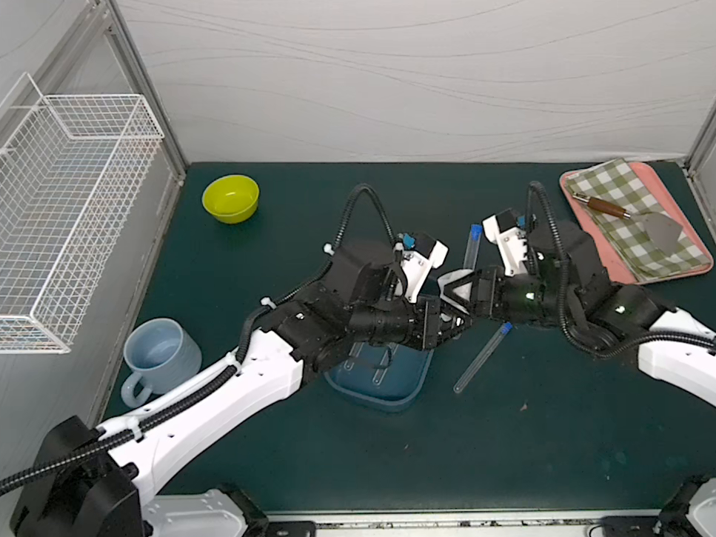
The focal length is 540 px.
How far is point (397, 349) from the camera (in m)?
0.940
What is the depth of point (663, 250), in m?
1.077
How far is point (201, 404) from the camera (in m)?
0.475
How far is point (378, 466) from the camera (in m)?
0.822
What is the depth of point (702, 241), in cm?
108.4
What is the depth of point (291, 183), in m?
1.140
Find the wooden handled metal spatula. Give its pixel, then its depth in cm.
(660, 229), 110.3 cm
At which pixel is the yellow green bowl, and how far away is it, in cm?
(231, 199), 113.9 cm
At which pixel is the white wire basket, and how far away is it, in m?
(17, 251), 0.696 m
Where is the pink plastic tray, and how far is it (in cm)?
(647, 177), 120.9 cm
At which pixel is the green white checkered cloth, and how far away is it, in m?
(615, 182), 1.194 m
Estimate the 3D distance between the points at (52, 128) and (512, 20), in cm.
76.9
